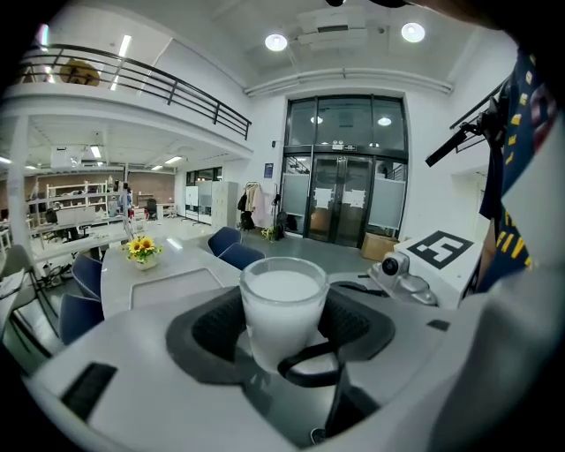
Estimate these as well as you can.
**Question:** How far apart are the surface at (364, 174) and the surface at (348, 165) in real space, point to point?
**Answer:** The distance separating the surface at (364, 174) and the surface at (348, 165) is roughly 0.48 metres.

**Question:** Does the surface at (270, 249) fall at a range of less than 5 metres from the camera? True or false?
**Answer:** true

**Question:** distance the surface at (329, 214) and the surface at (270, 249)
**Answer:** Going straight from the surface at (329, 214) to the surface at (270, 249) covers 1.89 metres.

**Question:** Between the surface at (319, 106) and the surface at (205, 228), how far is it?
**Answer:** The estimated distance from the surface at (319, 106) to the surface at (205, 228) is 5.79 metres.

